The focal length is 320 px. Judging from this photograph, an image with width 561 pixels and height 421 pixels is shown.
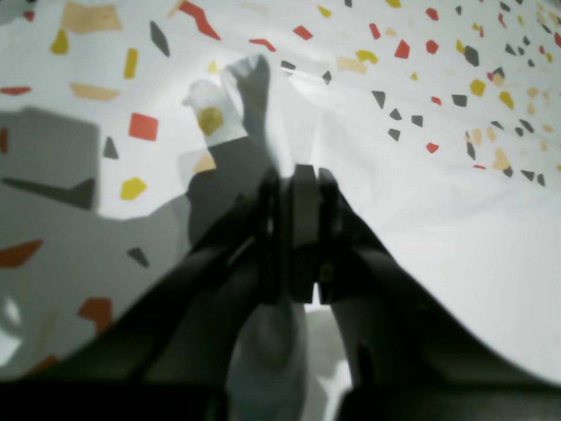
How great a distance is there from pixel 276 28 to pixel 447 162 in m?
0.117

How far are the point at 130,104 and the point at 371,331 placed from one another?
11.8 cm

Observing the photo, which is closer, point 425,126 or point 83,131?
point 83,131

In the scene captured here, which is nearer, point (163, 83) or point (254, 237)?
point (254, 237)

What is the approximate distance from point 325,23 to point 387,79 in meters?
0.046

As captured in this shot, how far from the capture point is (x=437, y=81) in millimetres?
193

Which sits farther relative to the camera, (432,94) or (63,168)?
(432,94)

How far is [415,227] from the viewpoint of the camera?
0.510ft

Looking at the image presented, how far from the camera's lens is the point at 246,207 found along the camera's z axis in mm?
93

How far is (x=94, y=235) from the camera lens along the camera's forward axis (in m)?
0.109

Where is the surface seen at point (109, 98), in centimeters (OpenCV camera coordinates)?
(-6.5, -4.3, 12.4)

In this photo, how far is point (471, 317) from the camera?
0.502 feet

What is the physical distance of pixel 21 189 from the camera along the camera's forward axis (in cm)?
10.6

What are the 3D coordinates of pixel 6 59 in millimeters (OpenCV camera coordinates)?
(-97, -53, 116)

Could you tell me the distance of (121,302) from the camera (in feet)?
0.346

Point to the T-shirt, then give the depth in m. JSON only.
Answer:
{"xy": [501, 281], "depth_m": 0.167}

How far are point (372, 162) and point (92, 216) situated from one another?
0.389 feet

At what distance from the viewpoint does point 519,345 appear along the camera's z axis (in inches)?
6.26
